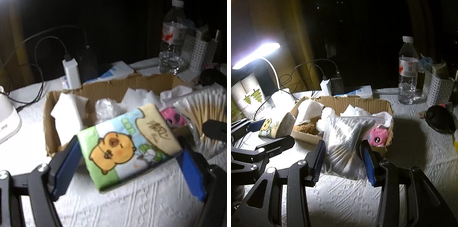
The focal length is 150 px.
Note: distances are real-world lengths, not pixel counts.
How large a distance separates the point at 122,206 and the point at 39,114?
25.0 cm

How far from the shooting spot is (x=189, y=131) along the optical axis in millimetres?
232

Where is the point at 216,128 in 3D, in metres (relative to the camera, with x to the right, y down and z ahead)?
(0.097, 0.017, 0.118)

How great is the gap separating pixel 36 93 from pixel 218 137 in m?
0.383

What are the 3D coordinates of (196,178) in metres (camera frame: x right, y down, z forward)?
(0.046, 0.039, 0.070)

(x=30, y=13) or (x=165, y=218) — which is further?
(x=30, y=13)

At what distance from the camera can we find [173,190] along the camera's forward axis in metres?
0.196

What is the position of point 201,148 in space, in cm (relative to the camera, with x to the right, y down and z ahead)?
(8.9, 3.8, 13.2)

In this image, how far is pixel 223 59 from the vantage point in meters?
0.478

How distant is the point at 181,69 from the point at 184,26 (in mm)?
163

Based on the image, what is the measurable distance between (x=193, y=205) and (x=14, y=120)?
1.220 ft

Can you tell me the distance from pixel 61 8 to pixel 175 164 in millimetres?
559

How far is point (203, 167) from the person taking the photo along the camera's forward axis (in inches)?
2.86

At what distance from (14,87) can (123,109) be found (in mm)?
435

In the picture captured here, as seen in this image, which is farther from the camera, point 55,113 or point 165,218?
point 55,113

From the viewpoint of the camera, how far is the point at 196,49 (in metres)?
0.384

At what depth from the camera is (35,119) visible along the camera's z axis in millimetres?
296

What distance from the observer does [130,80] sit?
0.279m

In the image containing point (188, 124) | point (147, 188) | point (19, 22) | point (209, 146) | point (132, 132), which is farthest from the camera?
point (19, 22)

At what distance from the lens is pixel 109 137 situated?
3.96 inches

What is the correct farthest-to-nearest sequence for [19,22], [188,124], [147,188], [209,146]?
[19,22]
[147,188]
[188,124]
[209,146]

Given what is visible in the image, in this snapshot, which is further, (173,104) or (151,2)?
(151,2)

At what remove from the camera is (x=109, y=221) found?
0.551ft
